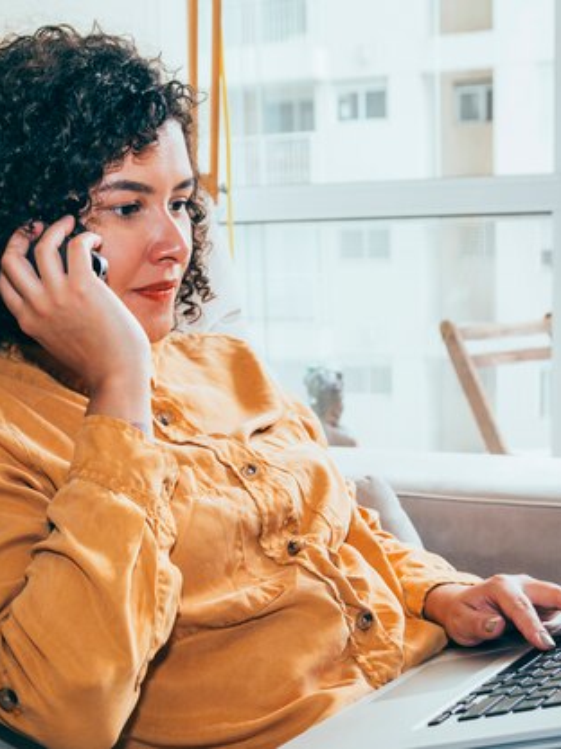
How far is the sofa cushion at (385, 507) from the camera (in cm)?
146.1
